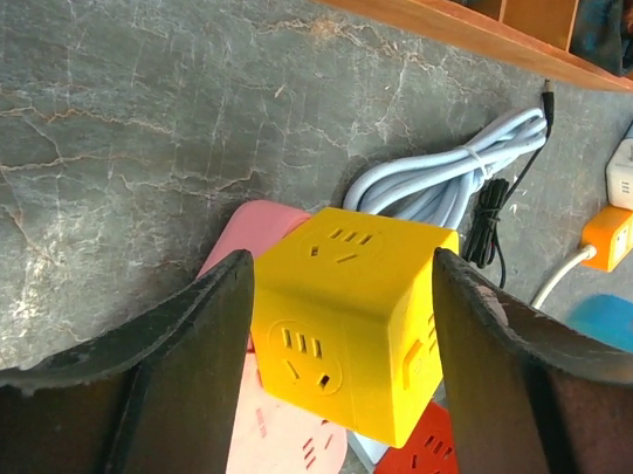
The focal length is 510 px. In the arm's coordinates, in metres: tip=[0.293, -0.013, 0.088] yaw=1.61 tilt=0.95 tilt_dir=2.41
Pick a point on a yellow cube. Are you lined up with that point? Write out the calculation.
Yellow cube: at (344, 324)
Where the gripper would land, going straight down: (202, 203)
Gap right in the picture ~ 0.002 m
Gap up in the picture ~ -0.023 m
Picture right, in the arm's axes = (cos(yaw), sin(yaw)) = (cos(1.61), sin(1.61)) = (-0.039, 0.999)
Picture up, in the arm's axes = (-sin(yaw), cos(yaw)) = (-0.999, -0.039)
Move = gap right * picture right + gap up * picture up = 0.002 * (-0.039, 0.999) + (-0.023) * (-0.999, -0.039) = (0.023, 0.003) m
Target = tip + move = (0.293, -0.013) + (0.023, 0.003) = (0.316, -0.010) m
Length of the move = sqrt(0.023**2 + 0.003**2) = 0.023 m
Lined up (within 0.02 m)? 0.023 >= 0.02, so no
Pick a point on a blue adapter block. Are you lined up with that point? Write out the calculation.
Blue adapter block: at (613, 321)
Where the gripper would land, going straight down: (202, 203)
Gap right in the picture ~ 0.063 m
Gap up in the picture ~ -0.023 m
Picture right, in the arm's axes = (cos(yaw), sin(yaw)) = (cos(1.61), sin(1.61)) = (-0.039, 0.999)
Picture up, in the arm's axes = (-sin(yaw), cos(yaw)) = (-0.999, -0.039)
Move = gap right * picture right + gap up * picture up = 0.063 * (-0.039, 0.999) + (-0.023) * (-0.999, -0.039) = (0.021, 0.064) m
Target = tip + move = (0.293, -0.013) + (0.021, 0.064) = (0.314, 0.051) m
Length of the move = sqrt(0.021**2 + 0.064**2) = 0.067 m
Lined up (within 0.02 m)? 0.067 >= 0.02, so no
